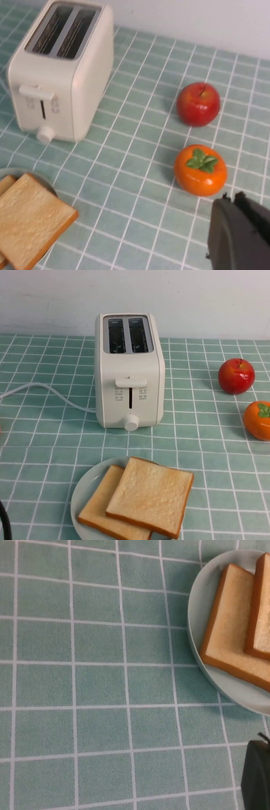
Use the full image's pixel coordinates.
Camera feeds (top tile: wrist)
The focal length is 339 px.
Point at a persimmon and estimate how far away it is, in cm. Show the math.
Position in the image: (200, 170)
Edges: (175, 160), (225, 181)
Apparent size = √((225 − 175)² + (181 − 160)²) = 54 px
Real size ≈ 8.4 cm
Distance from the camera = focal length × real size ÷ apparent size = 339 × 8.4 ÷ 54 = 52.7 cm
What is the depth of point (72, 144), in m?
0.653
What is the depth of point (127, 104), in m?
0.712
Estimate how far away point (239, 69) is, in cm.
76.4
